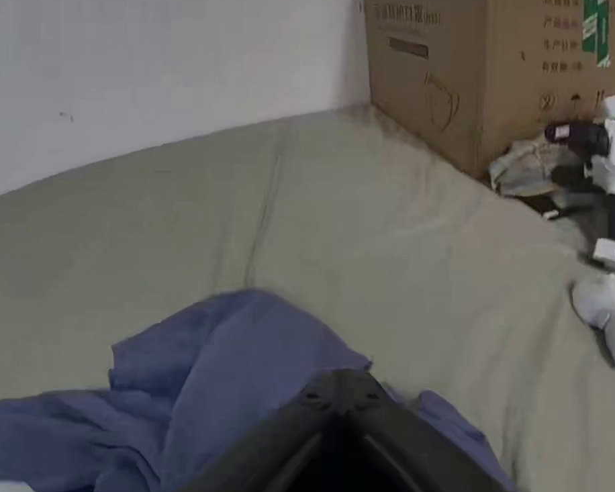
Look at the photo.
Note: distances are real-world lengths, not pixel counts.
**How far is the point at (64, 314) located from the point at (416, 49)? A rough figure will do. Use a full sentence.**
The straight-line distance between the point at (64, 314) and the point at (416, 49) is 833 mm.

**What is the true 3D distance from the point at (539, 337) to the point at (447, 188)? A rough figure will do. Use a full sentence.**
From the point at (539, 337) to the point at (447, 188) it is 342 mm.

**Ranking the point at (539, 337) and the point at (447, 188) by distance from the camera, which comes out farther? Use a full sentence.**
Comparing how far the point at (539, 337) and the point at (447, 188) are from the camera, the farther is the point at (447, 188).

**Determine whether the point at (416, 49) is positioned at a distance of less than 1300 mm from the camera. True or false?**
true

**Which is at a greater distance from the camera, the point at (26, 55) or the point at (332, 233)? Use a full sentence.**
Of the point at (26, 55) and the point at (332, 233), the more remote from the camera is the point at (26, 55).

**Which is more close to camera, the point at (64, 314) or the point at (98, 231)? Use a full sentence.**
Of the point at (64, 314) and the point at (98, 231), the one in front from the camera's view is the point at (64, 314).

